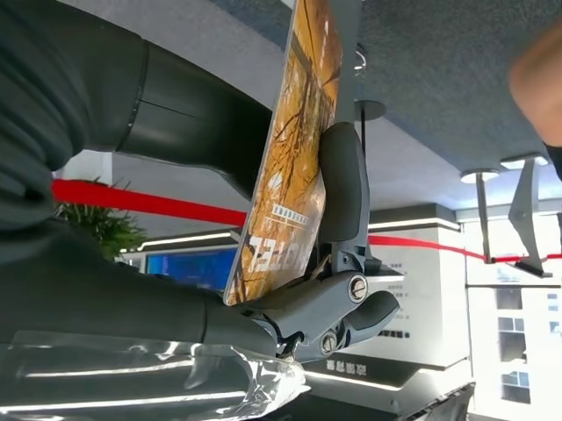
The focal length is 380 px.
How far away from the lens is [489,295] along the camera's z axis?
5509mm

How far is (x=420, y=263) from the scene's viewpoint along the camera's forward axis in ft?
17.213

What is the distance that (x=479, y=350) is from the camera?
543.6 cm

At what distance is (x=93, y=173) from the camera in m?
2.648

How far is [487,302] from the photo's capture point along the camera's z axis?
18.047 ft

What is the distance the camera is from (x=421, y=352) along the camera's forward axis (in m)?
4.984

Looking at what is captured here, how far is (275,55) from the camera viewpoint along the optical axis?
1906 mm

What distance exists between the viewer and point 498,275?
18.021ft
